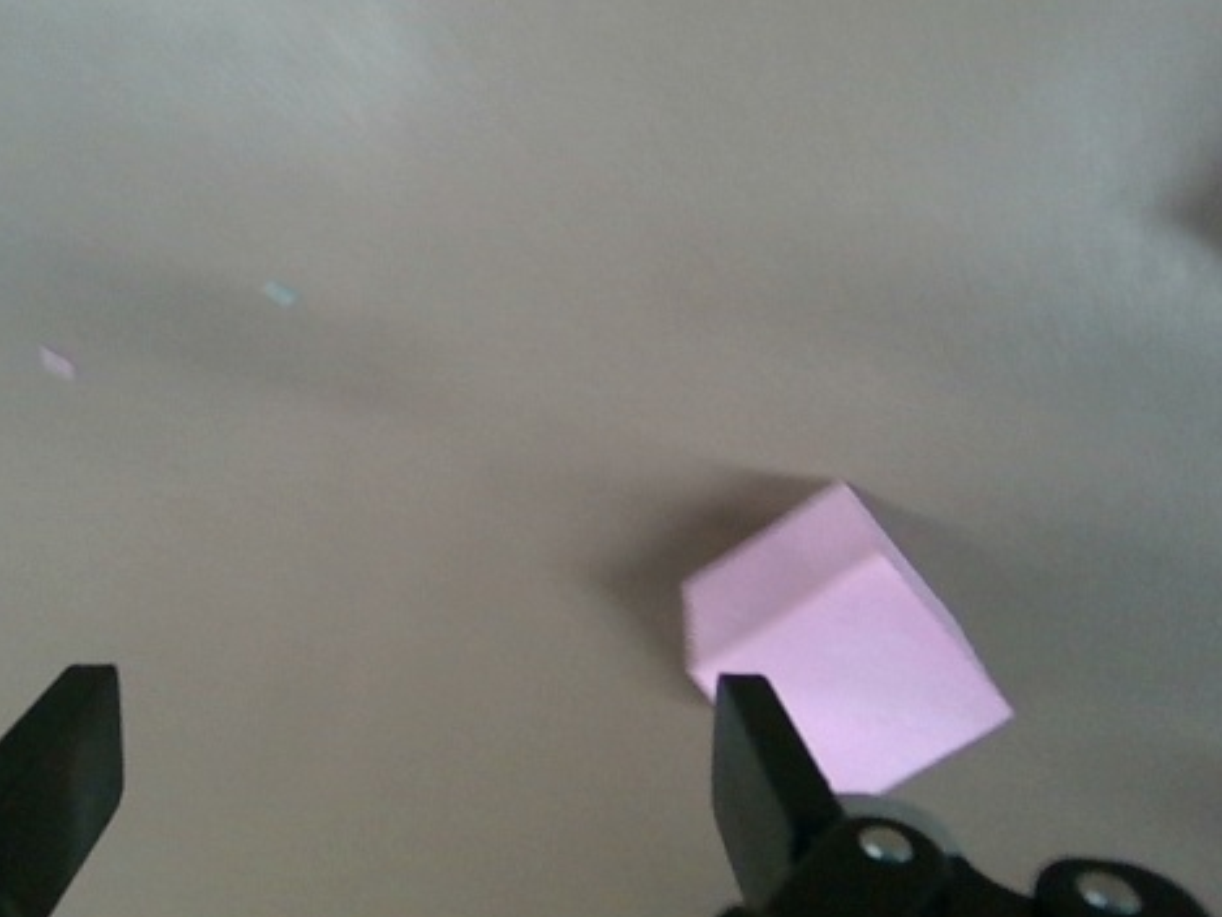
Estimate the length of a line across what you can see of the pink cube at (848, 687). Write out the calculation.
Physical span ≈ 8.0 cm
Edges: (753, 541), (906, 777)
Span in pixels = sqrt((906 - 753)^2 + (777 - 541)^2) = 281 px
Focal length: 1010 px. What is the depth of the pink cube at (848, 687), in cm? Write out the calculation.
Distance = focal length * physical span / span in pixels = 1010 * 8.0 / 281 = 28.8 cm
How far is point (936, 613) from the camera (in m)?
0.279
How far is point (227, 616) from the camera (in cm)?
37.4
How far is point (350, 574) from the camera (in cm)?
36.3
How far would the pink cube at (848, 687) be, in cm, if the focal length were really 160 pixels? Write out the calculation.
Distance = focal length * physical span / span in pixels = 160 * 8.0 / 281 = 4.6 cm
